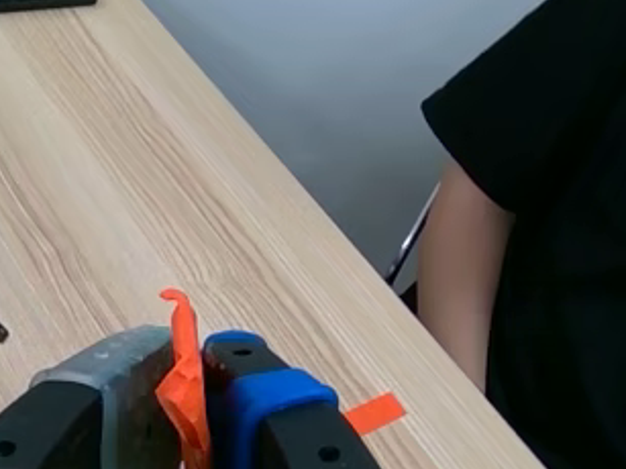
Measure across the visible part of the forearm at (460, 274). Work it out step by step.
Actual span ≈ 7.4 cm
Opposite edges: (419, 268), (498, 281)
Span in pixels = √((498 − 419)² + (281 − 268)²) = 80 px
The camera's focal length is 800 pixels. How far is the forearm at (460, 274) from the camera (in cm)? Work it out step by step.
Depth = focal length × actual span / span in pixels = 800 × 7.4 / 80 = 74.0 cm
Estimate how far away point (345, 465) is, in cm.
8.8
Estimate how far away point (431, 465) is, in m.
0.521
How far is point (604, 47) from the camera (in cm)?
64.8
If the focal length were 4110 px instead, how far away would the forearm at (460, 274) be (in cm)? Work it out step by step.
Depth = focal length × actual span / span in pixels = 4110 × 7.4 / 80 = 380.2 cm
